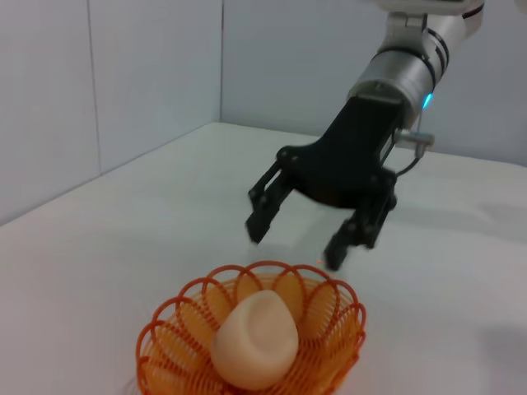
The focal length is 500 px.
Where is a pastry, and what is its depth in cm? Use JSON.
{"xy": [254, 341], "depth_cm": 31.9}
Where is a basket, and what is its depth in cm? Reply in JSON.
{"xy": [160, 329], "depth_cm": 33.6}
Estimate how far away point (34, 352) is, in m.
0.372
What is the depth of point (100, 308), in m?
0.427
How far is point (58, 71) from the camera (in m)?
0.592
